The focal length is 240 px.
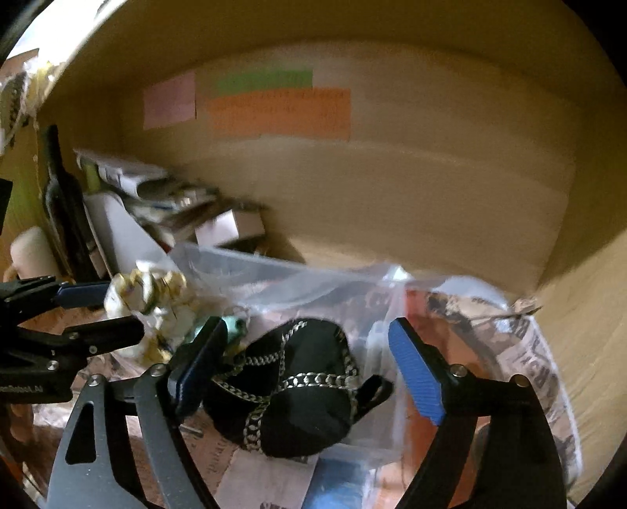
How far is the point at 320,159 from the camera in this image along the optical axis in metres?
0.275

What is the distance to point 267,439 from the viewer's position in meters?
0.079

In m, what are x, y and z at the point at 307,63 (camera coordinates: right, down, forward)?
(-0.001, -0.231, 0.215)

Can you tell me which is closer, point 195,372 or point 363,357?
point 195,372

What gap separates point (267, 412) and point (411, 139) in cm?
27.6

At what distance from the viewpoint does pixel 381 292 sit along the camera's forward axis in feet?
0.740

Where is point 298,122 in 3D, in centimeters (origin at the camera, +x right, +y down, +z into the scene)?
(-1.2, -16.6, 26.0)

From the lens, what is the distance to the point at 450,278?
0.287 m

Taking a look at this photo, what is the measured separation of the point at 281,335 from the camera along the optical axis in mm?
161

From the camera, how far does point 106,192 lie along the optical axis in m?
0.242

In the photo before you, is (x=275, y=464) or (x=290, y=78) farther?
(x=290, y=78)

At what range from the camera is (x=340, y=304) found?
25.5 centimetres

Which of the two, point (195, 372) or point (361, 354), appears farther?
point (361, 354)

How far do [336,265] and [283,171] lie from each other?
5.86 inches

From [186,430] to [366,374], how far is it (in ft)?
0.580

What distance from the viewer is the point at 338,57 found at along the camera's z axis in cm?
20.1

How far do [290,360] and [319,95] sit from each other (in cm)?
27.0

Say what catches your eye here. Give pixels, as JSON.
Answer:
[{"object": "black chain-patterned pouch", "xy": [290, 388]}]
